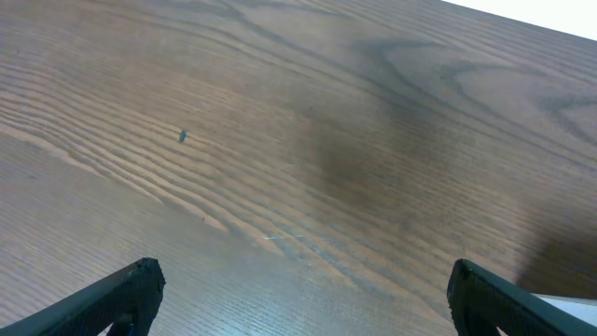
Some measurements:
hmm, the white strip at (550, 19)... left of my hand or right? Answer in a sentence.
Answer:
Relative to my fingers, the white strip at (550, 19) is on my right.
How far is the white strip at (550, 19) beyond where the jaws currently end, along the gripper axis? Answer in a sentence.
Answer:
The approach-axis offset between the TCP and the white strip at (550, 19) is 31.2 cm.
